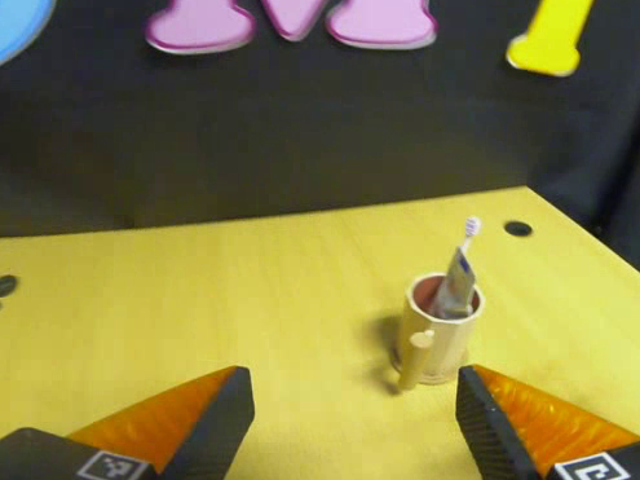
**between the surface at [454, 443] and the surface at [409, 102] which is further from camera**
The surface at [409, 102]

**between the handle located at [415, 356] and the surface at [555, 293] which is further from camera**
The surface at [555, 293]

**between the surface at [254, 452] and the surface at [62, 166] which is further from camera**
The surface at [62, 166]

**What's the distance between the handle located at [415, 356] and the surface at [599, 48]? In inches, please.**
Approx. 27.4 in

